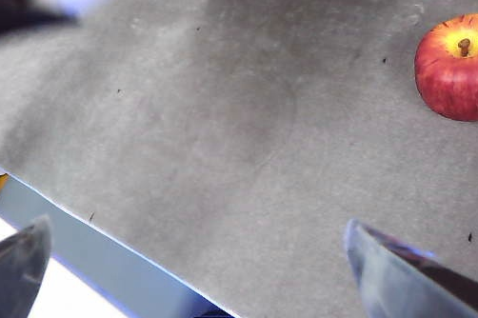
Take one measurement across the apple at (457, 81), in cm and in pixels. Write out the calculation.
Actual span ~ 7.3 cm
Endpoints: (457, 17), (457, 119)
Span in pixels = 119 - 17 = 102 px
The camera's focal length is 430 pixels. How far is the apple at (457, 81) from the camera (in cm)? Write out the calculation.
Depth = focal length * actual span / span in pixels = 430 * 7.3 / 102 = 30.8 cm
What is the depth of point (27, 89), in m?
0.616
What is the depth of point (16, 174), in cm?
55.5
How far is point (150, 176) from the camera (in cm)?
45.4
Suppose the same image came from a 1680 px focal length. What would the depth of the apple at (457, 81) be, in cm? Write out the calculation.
Depth = focal length * actual span / span in pixels = 1680 * 7.3 / 102 = 120.2 cm
